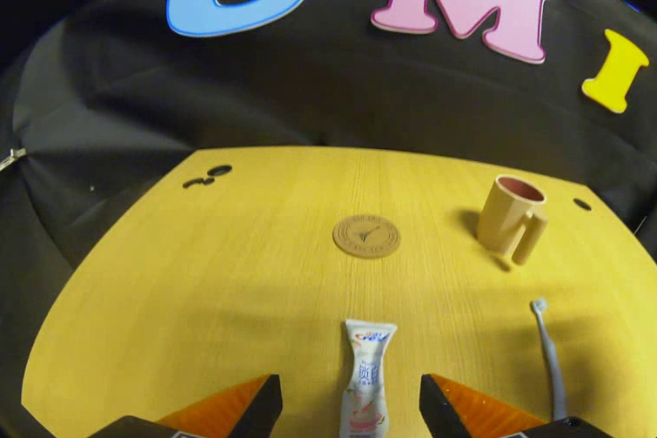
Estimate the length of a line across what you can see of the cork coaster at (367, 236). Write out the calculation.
Actual size: about 8.9 cm
Edges: (332, 235), (399, 235)
Size in pixels = 399 - 332 = 67 px
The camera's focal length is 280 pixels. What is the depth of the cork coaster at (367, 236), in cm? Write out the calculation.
Depth = focal length * actual size / size in pixels = 280 * 8.9 / 67 = 37.2 cm
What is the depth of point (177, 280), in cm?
28.3
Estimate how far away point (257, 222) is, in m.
0.38
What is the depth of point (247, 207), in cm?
40.2
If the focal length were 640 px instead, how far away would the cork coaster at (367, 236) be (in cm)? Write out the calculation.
Depth = focal length * actual size / size in pixels = 640 * 8.9 / 67 = 85.0 cm
